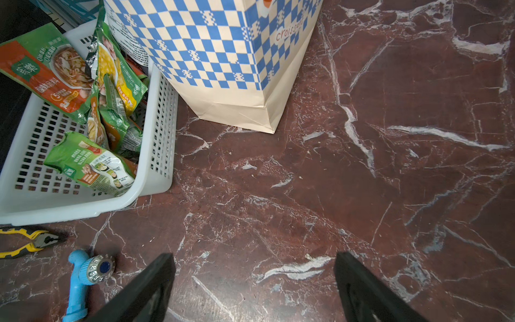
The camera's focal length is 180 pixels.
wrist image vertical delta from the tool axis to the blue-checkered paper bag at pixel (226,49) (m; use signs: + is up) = 0.097
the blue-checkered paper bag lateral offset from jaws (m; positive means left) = 0.028
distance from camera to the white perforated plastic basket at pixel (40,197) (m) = 0.301
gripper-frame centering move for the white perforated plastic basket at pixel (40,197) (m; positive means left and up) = [0.357, -0.101]
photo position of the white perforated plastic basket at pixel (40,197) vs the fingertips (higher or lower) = higher
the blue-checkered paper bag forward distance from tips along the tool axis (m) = 0.140
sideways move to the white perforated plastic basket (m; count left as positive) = 0.357
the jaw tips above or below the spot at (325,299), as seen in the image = above
